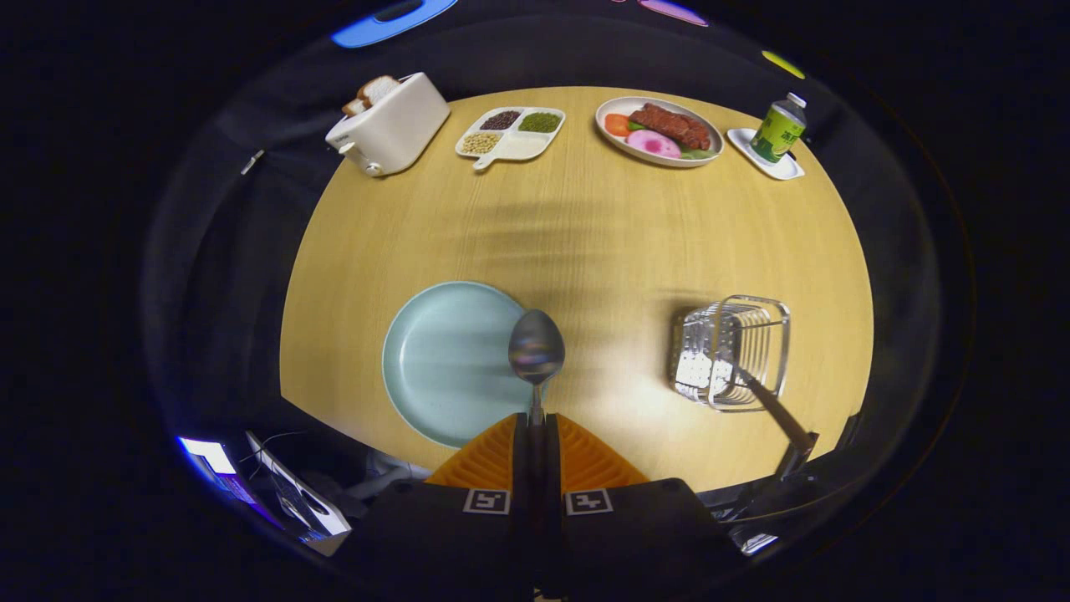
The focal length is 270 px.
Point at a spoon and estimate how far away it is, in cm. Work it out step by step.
Location: (544, 354)
Edge pixels: (512, 367), (560, 367)
Apparent size = 560 − 512 = 48 px
Actual size ≈ 2.8 cm
Depth = focal length × actual size / apparent size = 270 × 2.8 / 48 = 15.8 cm
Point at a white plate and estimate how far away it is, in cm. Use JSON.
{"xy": [522, 145], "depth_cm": 35.1}
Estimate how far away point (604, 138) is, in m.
0.346
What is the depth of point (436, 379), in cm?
30.7
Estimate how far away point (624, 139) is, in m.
0.331
